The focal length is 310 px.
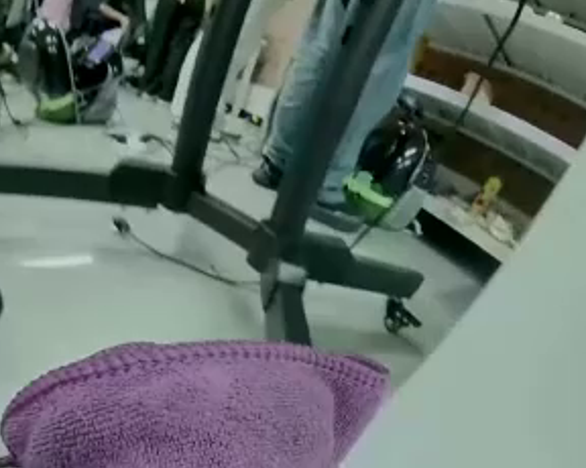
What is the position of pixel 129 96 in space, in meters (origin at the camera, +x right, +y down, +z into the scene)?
(-1.248, -1.133, 2.287)

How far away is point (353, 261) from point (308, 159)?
6.93 inches

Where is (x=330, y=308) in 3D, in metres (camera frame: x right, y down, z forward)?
(0.069, 0.132, 0.547)

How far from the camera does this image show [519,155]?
1470 millimetres

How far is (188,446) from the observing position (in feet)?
0.195

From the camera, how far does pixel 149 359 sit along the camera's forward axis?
0.251ft

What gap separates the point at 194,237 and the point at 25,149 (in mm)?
699

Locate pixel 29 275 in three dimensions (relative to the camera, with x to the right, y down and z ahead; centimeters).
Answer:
(-36.9, 3.6, 35.5)

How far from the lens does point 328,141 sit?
1.185ft

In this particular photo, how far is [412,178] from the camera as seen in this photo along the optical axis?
1.129m

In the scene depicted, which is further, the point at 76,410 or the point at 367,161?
the point at 367,161

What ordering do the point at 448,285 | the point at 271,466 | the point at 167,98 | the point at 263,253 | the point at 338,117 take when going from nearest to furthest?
the point at 271,466
the point at 338,117
the point at 263,253
the point at 448,285
the point at 167,98

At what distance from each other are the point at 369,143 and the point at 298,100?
0.328 meters

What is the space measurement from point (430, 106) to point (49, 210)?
1.644m

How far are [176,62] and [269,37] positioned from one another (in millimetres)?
1129

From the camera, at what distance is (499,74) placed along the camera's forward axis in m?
1.605

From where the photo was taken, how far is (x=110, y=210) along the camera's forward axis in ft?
1.942

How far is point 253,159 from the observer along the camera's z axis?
1511 millimetres

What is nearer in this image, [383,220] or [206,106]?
[206,106]

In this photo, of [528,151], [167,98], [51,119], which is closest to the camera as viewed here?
[51,119]

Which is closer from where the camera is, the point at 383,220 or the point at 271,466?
the point at 271,466

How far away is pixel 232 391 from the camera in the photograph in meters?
0.075

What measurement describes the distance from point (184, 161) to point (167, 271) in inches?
6.80
